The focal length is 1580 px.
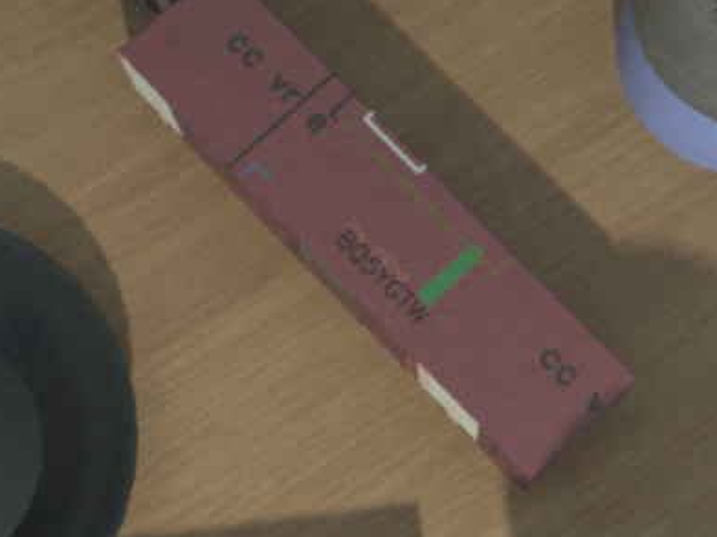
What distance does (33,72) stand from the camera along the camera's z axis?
0.543m

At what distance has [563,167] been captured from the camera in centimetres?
52.5

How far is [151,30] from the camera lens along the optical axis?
50.4cm

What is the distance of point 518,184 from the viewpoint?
0.524m

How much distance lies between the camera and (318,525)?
0.498 meters

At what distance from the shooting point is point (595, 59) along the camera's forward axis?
53.4cm

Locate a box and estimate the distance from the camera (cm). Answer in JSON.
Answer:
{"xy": [376, 226], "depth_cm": 48.3}

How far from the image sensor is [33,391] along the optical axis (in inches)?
20.05

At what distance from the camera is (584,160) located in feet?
1.722
